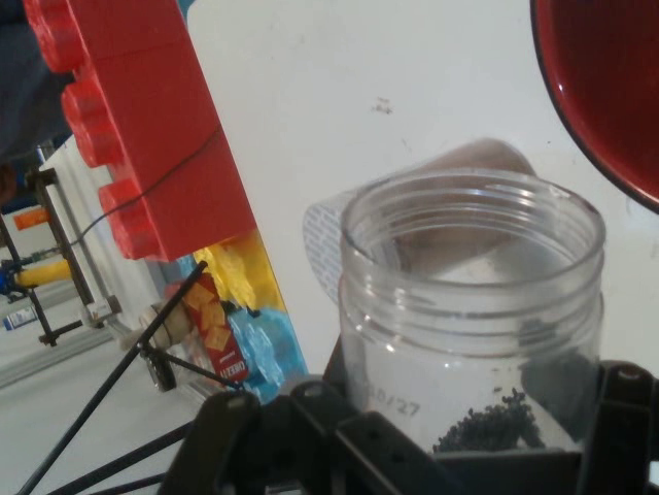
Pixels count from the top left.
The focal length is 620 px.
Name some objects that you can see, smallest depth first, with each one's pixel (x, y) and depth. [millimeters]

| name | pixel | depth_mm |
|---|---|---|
| red bowl | [598, 60] | 239 |
| red toy brick | [139, 105] | 865 |
| red cracker box | [202, 302] | 1107 |

